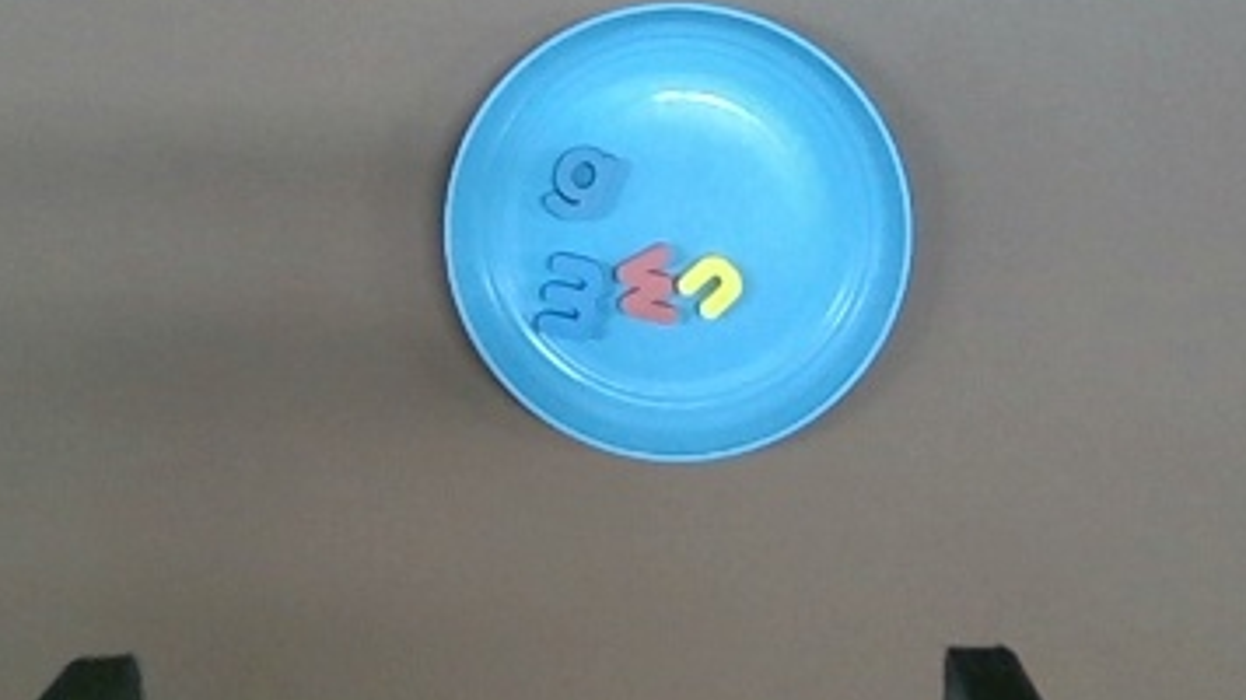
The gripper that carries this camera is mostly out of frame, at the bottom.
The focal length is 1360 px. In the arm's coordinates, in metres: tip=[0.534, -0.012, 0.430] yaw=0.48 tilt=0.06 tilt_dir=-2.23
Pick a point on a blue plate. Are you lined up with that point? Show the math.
Blue plate: at (680, 190)
Spot straight below the gripper: (653, 178)
Gap right in the image: about 0.012 m
Gap up in the image: about -0.005 m
Image right, in the arm's axes = (cos(yaw), sin(yaw)) = (cos(0.48), sin(0.48)) = (0.887, 0.462)
Image up, in the arm's axes = (-sin(yaw), cos(yaw)) = (-0.462, 0.887)
Move = gap right * image right + gap up * image up = 0.012 * (0.887, 0.462) + (-0.005) * (-0.462, 0.887) = (0.013, 0.001) m
Target = tip + move = (0.534, -0.012) + (0.013, 0.001) = (0.547, -0.011) m
Length of the move = sqrt(0.013^2 + 0.001^2) = 0.013 m
Lined up (within 0.02 m)? 0.013 < 0.02, so yes
